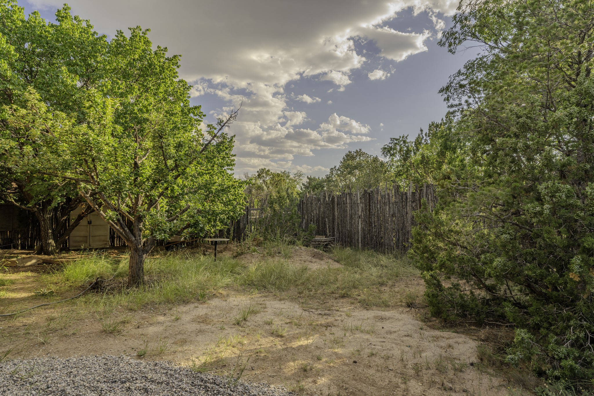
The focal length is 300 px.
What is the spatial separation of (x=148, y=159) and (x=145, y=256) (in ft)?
7.19

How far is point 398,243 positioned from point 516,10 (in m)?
5.61

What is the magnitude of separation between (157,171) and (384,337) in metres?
4.03

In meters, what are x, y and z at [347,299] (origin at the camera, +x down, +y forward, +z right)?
(1.65, 4.95, 0.83)

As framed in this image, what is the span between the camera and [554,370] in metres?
2.38

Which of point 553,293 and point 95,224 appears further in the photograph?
point 95,224

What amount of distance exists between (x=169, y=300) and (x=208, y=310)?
771 mm

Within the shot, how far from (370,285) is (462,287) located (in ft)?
5.04

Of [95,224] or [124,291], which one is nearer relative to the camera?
[124,291]

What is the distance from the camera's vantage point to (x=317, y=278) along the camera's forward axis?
5.89 metres

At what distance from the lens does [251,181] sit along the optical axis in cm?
717

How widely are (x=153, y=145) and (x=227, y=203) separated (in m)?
1.97

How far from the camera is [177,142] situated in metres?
5.00

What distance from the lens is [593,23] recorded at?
301cm

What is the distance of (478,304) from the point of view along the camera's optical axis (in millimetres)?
3475

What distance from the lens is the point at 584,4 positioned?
3.01 meters

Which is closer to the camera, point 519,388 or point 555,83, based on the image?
point 519,388

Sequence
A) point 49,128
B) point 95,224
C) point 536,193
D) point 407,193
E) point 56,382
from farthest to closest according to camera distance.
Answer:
1. point 95,224
2. point 407,193
3. point 49,128
4. point 536,193
5. point 56,382

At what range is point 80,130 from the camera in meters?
4.06

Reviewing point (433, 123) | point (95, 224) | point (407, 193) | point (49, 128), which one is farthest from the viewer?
point (433, 123)

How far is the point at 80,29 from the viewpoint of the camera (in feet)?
25.8

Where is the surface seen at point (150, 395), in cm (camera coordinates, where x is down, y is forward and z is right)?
(142, 219, -105)

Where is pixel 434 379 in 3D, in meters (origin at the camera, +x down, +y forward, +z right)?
(1.53, 2.57, 1.16)
